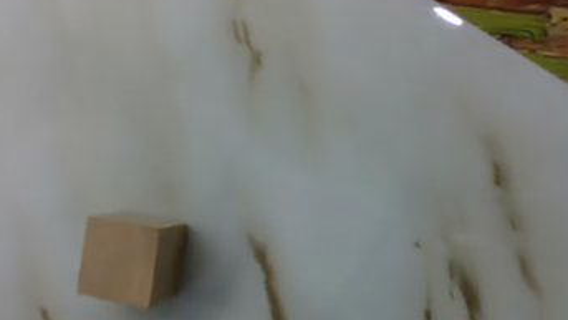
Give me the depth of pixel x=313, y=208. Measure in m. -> 0.296 m
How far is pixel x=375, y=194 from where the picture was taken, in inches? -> 11.5 in
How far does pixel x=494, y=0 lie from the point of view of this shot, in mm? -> 287 mm
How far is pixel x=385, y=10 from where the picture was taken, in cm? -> 29.5 cm
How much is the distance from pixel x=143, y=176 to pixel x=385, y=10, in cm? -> 11.8 cm
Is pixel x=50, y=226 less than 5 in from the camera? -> No
